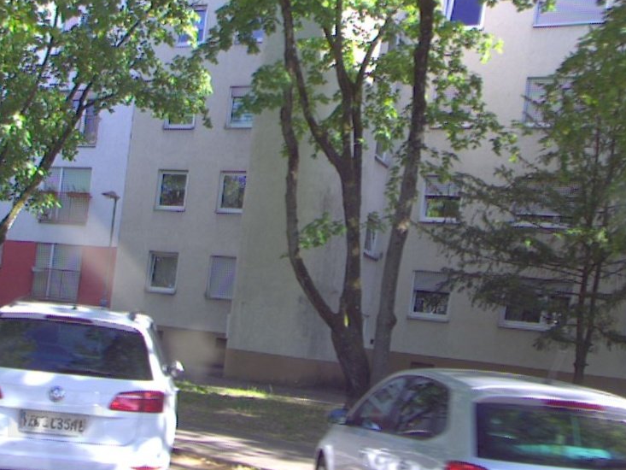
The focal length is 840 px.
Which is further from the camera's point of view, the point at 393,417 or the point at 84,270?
the point at 84,270

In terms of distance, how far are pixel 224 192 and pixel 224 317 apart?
4.13 meters

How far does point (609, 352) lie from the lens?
74.4 feet

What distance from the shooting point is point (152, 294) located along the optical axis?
2910 cm

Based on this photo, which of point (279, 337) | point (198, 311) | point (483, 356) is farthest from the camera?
point (198, 311)

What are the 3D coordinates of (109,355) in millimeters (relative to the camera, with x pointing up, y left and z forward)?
(-848, 1505, 6147)

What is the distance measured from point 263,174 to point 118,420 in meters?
17.4

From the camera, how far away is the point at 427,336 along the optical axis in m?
24.8

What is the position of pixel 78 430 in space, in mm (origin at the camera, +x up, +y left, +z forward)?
(-1347, 1700, 5929)

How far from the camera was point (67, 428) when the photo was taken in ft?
19.4

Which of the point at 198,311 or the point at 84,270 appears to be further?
the point at 84,270

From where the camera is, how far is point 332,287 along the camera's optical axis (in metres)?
22.9

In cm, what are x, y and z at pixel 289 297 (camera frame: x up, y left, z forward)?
(-159, 63, 2227)

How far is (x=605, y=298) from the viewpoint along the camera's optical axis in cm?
1953

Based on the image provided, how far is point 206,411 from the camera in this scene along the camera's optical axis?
13935 millimetres

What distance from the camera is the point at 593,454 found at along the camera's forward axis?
4.37 m

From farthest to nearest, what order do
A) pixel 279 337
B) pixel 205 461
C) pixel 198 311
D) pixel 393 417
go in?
1. pixel 198 311
2. pixel 279 337
3. pixel 205 461
4. pixel 393 417

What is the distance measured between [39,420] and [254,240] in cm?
1708

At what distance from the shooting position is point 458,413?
4637 mm

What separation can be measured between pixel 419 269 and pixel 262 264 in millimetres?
5188

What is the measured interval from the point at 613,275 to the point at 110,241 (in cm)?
1699

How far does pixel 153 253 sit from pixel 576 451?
1025 inches

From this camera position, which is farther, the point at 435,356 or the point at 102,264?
the point at 102,264
